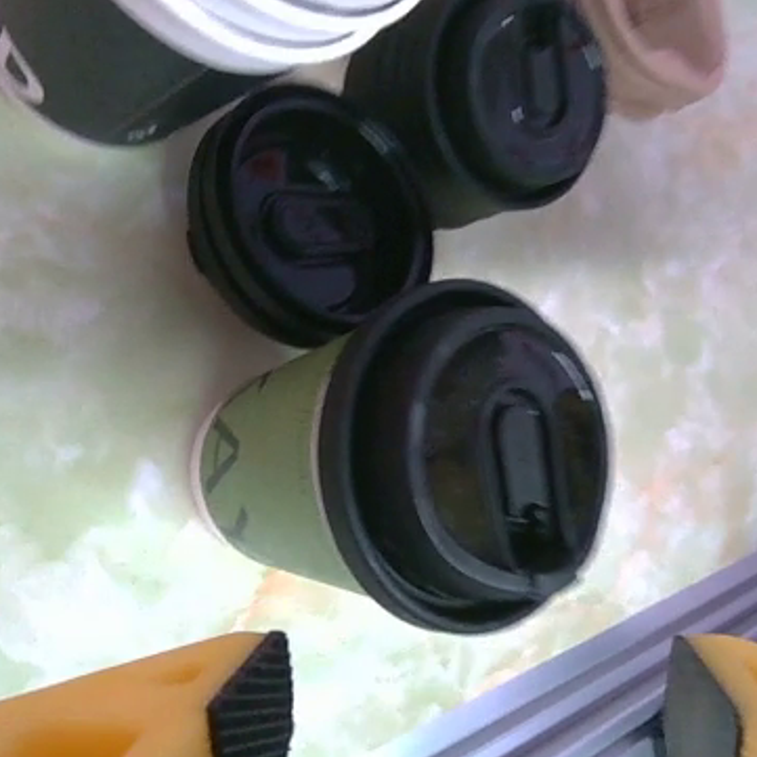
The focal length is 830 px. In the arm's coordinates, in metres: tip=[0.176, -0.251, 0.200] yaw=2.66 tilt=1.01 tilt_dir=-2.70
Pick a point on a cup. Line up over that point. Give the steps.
Cup: at (414, 468)
Where the gripper would land: (15, 576)
Offset right in the picture: about 0.045 m
Offset up in the picture: about 0.027 m
Picture right, in the arm's axes = (cos(yaw), sin(yaw)) = (cos(2.66), sin(2.66)) = (-0.886, 0.463)
Picture up, in the arm's axes = (-sin(yaw), cos(yaw)) = (-0.463, -0.886)
Move = offset right * picture right + offset up * picture up = 0.045 * (-0.886, 0.463) + 0.027 * (-0.463, -0.886) = (-0.052, -0.003) m
Target = tip + move = (0.176, -0.251) + (-0.052, -0.003) = (0.124, -0.254) m
Distance to move = sqrt((-0.052)^2 + (-0.003)^2) = 0.052 m
Lined up already (within 0.02 m)? 0.052 >= 0.02, so no
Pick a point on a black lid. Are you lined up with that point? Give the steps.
Black lid: at (307, 219)
Where the gripper would land: (15, 576)
Offset right in the picture: about 0.072 m
Offset up in the picture: about 0.123 m
Picture right, in the arm's axes = (cos(yaw), sin(yaw)) = (cos(2.66), sin(2.66)) = (-0.886, 0.463)
Picture up, in the arm's axes = (-sin(yaw), cos(yaw)) = (-0.463, -0.886)
Move = offset right * picture right + offset up * picture up = 0.072 * (-0.886, 0.463) + 0.123 * (-0.463, -0.886) = (-0.121, -0.076) m
Target = tip + move = (0.176, -0.251) + (-0.121, -0.076) = (0.055, -0.327) m
Distance to move = sqrt((-0.121)^2 + (-0.076)^2) = 0.143 m
Lined up (within 0.02 m)? 0.143 >= 0.02, so no
